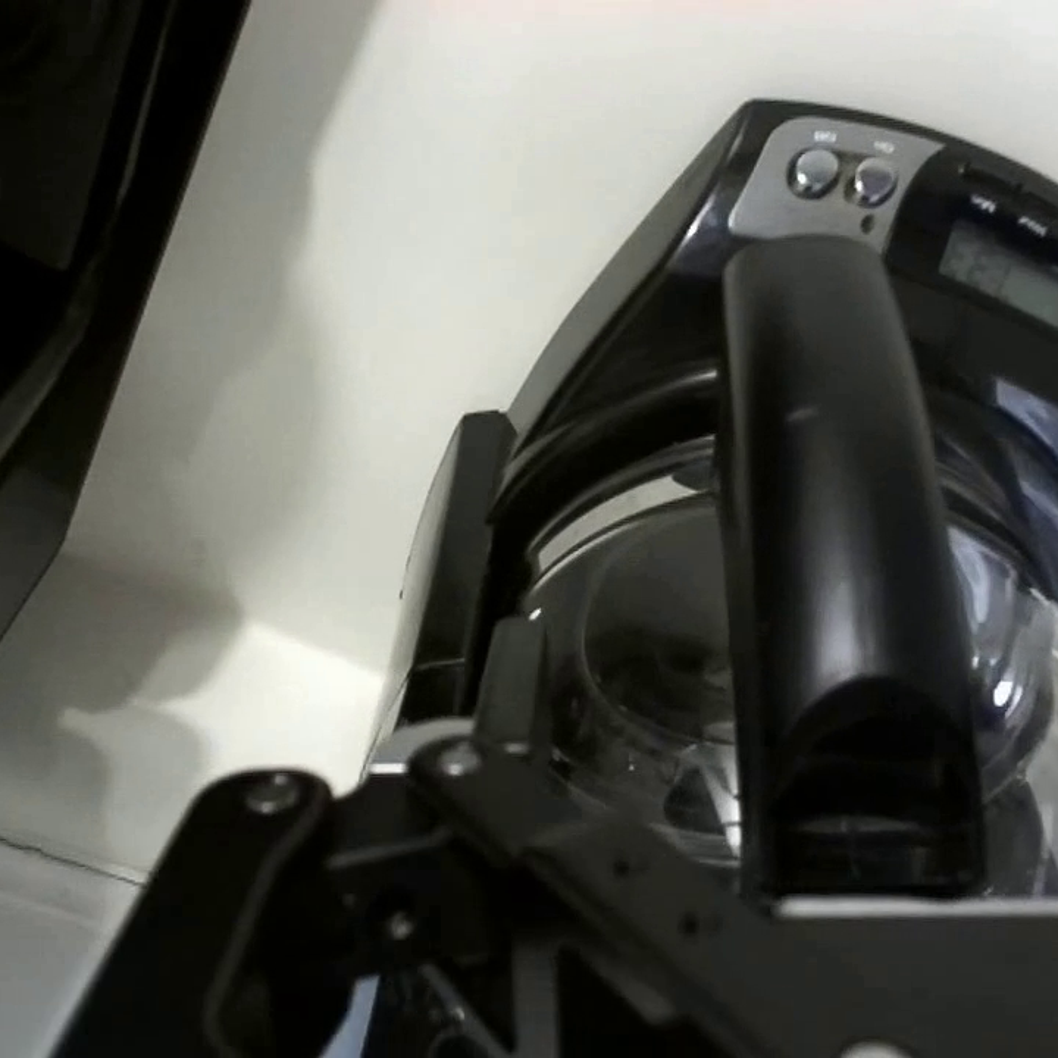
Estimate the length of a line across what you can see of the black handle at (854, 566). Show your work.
Physical span ≈ 3.2 cm
Edge pixels: (728, 576), (951, 560)
Span in the image = √((951 - 728)² + (576 - 560)²) = 224 px
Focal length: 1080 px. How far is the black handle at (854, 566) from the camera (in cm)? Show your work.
Distance from the camera = focal length · physical span / span in the image = 1080 · 3.2 / 224 = 15.4 cm
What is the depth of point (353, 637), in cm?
38.4
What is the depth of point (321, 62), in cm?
25.4
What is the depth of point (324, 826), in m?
0.108
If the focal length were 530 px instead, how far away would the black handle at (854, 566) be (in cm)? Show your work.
Distance from the camera = focal length · physical span / span in the image = 530 · 3.2 / 224 = 7.6 cm
